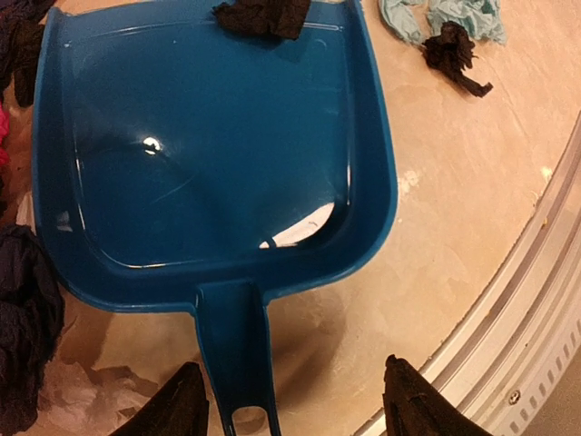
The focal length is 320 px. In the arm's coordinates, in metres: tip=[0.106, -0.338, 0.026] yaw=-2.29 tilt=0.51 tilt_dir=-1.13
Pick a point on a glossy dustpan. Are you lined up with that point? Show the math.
Glossy dustpan: at (192, 141)
Going straight down, the gripper lands at: (282, 353)
Error right in the picture ≈ -0.031 m
Error up in the picture ≈ 0.078 m
Picture right, in the arm's axes = (cos(yaw), sin(yaw)) = (cos(-2.29), sin(-2.29)) = (-0.659, -0.752)
Picture up, in the arm's axes = (-sin(yaw), cos(yaw)) = (0.752, -0.659)
Move = error right · picture right + error up · picture up = -0.031 · (-0.659, -0.752) + 0.078 · (0.752, -0.659) = (0.079, -0.028) m
New position = tip + move = (0.106, -0.338) + (0.079, -0.028) = (0.185, -0.366) m
Length of the move = √(0.079² + (-0.028)²) = 0.084 m
Lined up (within 0.02 m)? 0.084 ≥ 0.02, so no
